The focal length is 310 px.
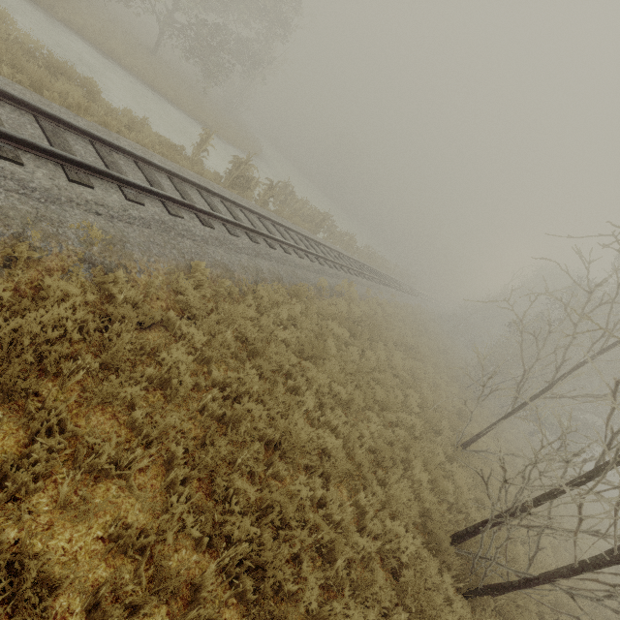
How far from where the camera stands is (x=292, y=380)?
6.88m

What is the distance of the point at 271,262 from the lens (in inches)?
400

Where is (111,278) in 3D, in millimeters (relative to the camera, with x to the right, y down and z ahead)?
(-2936, -467, 4594)

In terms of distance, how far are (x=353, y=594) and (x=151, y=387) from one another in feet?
13.3

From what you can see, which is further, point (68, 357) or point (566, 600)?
point (566, 600)

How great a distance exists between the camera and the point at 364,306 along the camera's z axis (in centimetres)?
1473

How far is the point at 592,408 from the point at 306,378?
2613 centimetres

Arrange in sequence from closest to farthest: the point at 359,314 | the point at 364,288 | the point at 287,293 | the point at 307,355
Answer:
the point at 307,355, the point at 287,293, the point at 359,314, the point at 364,288

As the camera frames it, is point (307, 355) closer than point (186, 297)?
No

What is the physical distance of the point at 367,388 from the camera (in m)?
8.88

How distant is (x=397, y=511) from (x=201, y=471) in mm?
4054

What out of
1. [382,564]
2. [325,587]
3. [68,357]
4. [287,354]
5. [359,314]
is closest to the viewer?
[68,357]

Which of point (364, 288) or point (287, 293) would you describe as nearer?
point (287, 293)

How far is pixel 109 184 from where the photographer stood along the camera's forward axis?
6152 mm

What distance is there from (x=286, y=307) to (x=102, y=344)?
16.9 ft

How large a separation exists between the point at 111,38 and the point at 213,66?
727 cm

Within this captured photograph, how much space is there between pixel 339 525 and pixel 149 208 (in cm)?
698

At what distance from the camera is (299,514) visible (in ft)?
14.0

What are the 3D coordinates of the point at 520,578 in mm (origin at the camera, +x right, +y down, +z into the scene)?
(4012, 5118, 5902)

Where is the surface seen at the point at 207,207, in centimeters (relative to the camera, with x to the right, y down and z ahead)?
(-299, -299, 906)

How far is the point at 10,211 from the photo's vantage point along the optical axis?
13.7ft
